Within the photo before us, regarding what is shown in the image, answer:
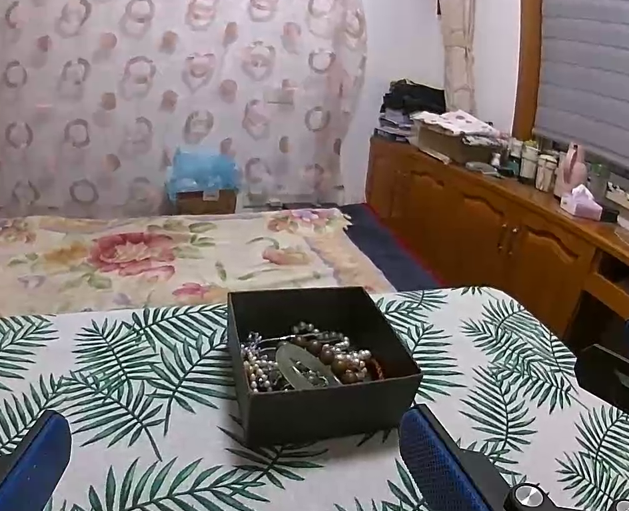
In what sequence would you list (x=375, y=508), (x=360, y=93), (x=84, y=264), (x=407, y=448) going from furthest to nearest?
(x=360, y=93), (x=84, y=264), (x=375, y=508), (x=407, y=448)

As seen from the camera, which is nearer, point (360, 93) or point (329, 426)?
point (329, 426)

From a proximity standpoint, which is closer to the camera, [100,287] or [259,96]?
[100,287]

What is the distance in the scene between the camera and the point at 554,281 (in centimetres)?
130.3

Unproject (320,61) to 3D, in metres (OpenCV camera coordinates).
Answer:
(0.073, -1.062, 2.079)

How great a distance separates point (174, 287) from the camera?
1.003 metres

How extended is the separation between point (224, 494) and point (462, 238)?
1699 millimetres

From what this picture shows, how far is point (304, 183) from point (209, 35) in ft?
3.196

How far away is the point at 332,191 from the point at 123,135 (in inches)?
47.38

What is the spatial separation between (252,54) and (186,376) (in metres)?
2.021

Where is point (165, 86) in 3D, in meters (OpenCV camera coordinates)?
(-0.717, -0.883, 1.868)

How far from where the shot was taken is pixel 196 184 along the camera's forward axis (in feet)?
6.631

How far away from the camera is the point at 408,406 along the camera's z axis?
29.4cm

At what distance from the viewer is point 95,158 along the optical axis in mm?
1849

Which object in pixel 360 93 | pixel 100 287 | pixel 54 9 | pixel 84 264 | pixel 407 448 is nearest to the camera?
pixel 407 448

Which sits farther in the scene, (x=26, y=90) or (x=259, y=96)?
(x=259, y=96)

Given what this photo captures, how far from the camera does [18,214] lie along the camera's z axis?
1.766 metres

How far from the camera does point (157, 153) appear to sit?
6.523ft

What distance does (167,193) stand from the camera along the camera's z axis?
6.802ft

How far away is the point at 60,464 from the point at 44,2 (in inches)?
88.29

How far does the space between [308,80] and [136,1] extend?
100.3 cm

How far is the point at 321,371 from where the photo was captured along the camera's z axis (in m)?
0.332

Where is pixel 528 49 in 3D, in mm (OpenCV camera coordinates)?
(1124, -1044, 1686)
